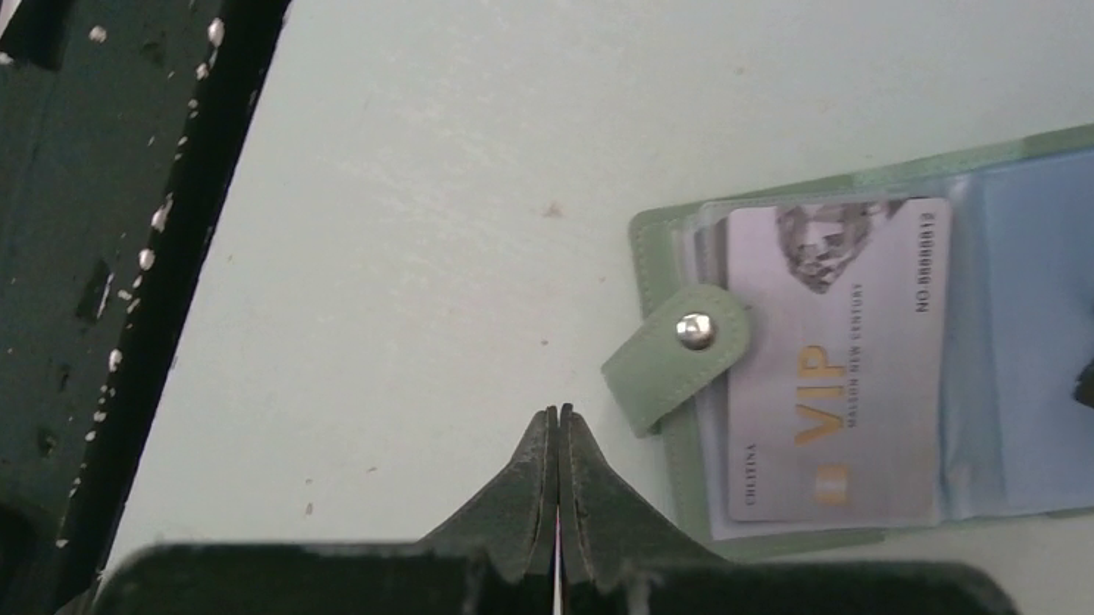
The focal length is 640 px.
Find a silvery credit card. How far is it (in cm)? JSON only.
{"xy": [837, 265], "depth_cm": 16.5}
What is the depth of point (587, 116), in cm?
16.9
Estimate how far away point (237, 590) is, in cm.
3.1
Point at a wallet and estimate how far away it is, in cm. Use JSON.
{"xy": [1059, 199], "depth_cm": 16.4}
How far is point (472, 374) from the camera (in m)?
0.18
